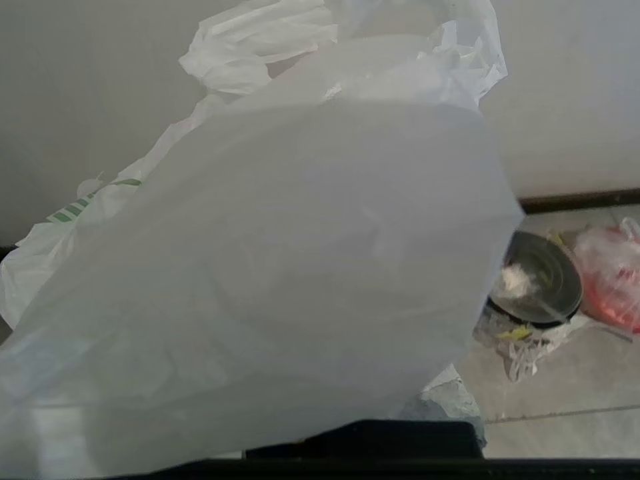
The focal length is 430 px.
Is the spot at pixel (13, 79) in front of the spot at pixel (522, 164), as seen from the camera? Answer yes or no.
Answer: Yes
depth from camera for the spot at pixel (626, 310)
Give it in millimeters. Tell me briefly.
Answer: It's 709 millimetres away.
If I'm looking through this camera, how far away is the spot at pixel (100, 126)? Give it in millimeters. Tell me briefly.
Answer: Depth: 534 millimetres.
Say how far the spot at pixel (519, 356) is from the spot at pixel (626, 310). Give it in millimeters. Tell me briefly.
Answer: My estimate is 187 millimetres.
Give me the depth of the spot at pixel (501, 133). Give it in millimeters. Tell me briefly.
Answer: It's about 653 millimetres away.
